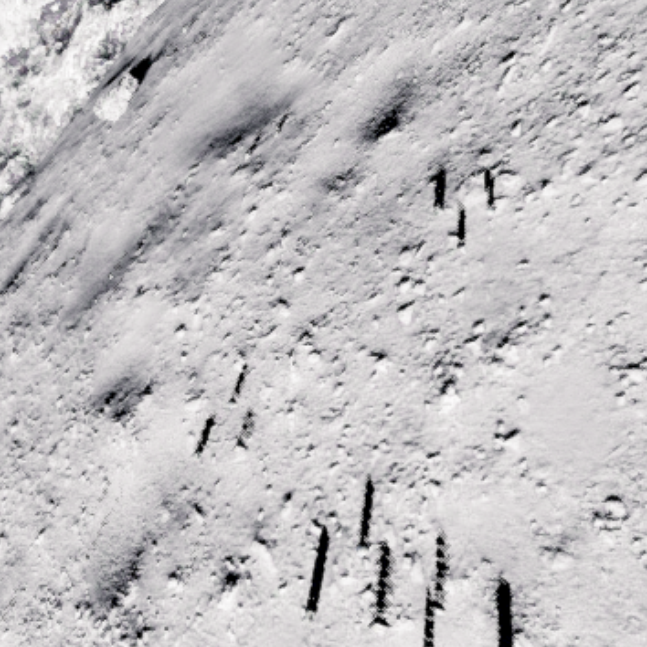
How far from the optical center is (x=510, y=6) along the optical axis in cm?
277

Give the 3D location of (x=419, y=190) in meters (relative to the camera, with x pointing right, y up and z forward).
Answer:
(0.45, 0.63, 2.71)

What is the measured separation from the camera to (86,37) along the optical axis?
25.8 feet

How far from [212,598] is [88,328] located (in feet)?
7.88

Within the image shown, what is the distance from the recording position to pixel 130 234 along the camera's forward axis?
4.51 m

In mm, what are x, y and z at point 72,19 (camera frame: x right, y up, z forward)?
(-3759, 4557, 8284)

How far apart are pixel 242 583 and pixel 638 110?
2498 millimetres

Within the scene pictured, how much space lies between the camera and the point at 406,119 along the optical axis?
2.95 metres

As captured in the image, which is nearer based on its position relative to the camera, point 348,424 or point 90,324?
point 348,424

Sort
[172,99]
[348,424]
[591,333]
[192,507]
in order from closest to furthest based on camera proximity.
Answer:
[591,333] → [348,424] → [192,507] → [172,99]

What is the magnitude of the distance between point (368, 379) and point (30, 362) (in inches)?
137

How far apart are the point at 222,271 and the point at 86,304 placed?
63.9 inches

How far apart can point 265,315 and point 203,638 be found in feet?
4.93

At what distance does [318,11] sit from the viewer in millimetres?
3950

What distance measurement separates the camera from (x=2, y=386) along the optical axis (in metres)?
4.99

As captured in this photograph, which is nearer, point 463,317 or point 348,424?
point 463,317

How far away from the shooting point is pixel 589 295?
203cm

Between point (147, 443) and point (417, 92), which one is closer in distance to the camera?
point (417, 92)

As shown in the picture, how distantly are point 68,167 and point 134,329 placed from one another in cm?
362

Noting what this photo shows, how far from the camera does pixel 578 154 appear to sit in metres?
2.25

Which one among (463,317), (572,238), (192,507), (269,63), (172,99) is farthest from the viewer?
(172,99)

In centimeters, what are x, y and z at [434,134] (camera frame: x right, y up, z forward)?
(53, 93, 279)

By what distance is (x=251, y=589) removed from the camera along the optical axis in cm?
259
